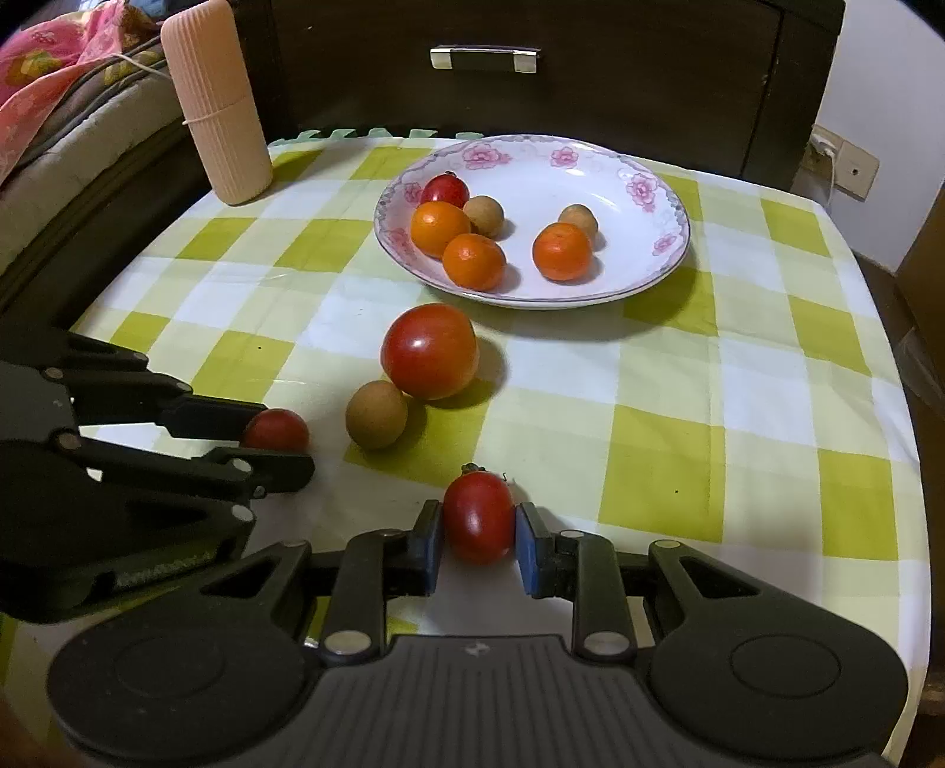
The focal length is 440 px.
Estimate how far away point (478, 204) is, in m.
0.241
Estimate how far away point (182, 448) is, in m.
0.195
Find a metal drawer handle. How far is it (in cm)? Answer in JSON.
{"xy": [444, 57], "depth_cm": 27.9}
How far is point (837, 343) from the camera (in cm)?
20.5
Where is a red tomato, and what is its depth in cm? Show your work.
Pixel: (428, 350)
Edge pixels: (383, 368), (475, 337)
Size in the image = √((475 − 383)² + (368 − 337)²) = 97 px
True size ≈ 4.2 cm
Depth = focal length × true size ÷ size in the image = 440 × 4.2 ÷ 97 = 19.1 cm
